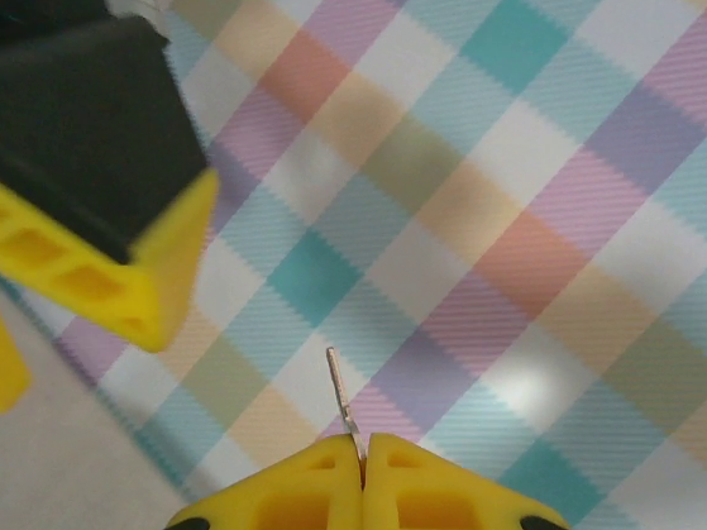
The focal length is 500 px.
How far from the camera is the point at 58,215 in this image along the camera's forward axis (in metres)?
0.073

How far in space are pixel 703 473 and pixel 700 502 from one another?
0.030m

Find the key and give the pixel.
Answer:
(339, 390)

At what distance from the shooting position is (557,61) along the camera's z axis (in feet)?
1.799

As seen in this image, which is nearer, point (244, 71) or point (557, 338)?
point (557, 338)

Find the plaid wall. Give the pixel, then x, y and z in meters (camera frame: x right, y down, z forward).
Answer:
[525, 225], at (0.189, -0.043, 0.546)

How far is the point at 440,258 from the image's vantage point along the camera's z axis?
0.565m

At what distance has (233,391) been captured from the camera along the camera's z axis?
0.613 meters

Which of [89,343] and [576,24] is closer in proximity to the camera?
[576,24]

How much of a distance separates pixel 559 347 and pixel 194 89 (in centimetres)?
54.6

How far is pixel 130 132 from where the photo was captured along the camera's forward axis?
8.8 cm

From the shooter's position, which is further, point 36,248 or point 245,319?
point 245,319

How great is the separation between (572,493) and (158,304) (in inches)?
21.91

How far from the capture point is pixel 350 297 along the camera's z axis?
586mm

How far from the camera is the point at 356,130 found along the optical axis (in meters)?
0.596

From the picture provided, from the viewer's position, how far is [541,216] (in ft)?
1.779

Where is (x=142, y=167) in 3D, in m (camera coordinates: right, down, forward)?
(-0.038, -0.017, 0.089)

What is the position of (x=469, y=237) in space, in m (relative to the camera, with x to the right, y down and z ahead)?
(0.131, -0.031, 0.559)

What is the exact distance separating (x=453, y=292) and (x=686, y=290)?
23.6 cm
